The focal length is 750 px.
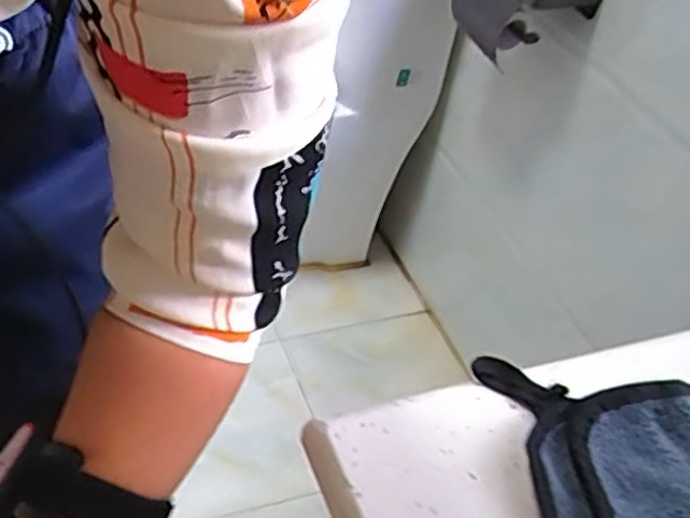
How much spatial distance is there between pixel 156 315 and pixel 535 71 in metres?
0.786

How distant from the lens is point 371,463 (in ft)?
1.052

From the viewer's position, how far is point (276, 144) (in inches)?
10.97

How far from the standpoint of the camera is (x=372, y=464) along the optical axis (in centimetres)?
32.1

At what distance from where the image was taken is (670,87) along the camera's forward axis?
0.891 m

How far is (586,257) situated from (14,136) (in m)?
0.780

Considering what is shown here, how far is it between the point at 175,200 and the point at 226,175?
0.024 metres

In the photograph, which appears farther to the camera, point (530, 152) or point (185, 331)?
point (530, 152)

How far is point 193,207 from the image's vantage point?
0.288 metres

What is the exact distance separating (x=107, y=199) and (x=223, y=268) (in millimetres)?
171

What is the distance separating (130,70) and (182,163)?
0.038 m

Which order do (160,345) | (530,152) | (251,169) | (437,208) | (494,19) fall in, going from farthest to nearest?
1. (437,208)
2. (530,152)
3. (494,19)
4. (160,345)
5. (251,169)

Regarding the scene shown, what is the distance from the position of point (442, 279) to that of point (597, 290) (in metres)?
0.346

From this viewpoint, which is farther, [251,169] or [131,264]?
[131,264]

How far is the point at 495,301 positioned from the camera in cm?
119.6

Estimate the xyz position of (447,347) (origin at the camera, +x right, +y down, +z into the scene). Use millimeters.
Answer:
(171, 155, 1321)

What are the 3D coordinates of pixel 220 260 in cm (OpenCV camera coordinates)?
(-5.3, 0.1, 30.9)

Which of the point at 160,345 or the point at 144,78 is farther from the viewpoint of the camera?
the point at 160,345

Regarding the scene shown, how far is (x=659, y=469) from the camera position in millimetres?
334

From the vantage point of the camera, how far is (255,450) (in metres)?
1.082

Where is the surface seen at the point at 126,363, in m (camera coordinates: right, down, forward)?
(-0.096, 0.046, 0.317)

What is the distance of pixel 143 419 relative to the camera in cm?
31.4

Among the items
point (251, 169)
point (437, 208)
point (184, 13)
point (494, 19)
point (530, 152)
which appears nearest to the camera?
point (184, 13)
